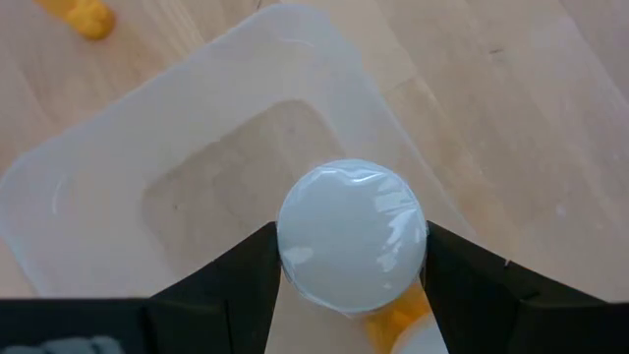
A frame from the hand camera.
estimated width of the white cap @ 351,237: 42 mm
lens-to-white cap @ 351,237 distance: 88 mm
